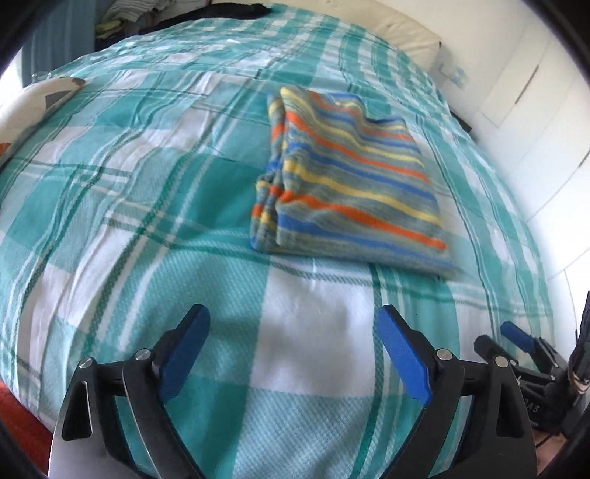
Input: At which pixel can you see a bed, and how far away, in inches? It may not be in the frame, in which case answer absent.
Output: (147, 192), 5.4 inches
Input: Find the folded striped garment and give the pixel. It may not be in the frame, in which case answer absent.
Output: (346, 184)
